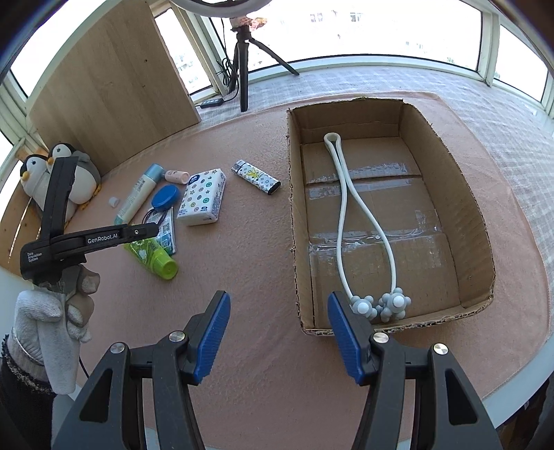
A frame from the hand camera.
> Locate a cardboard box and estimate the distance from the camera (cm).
x=294, y=208, 18 cm
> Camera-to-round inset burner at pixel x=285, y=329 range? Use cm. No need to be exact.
not in frame
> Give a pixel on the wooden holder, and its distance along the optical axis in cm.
no wooden holder in view
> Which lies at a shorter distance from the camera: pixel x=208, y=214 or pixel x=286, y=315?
pixel x=286, y=315
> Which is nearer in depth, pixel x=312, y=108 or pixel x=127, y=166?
pixel x=312, y=108
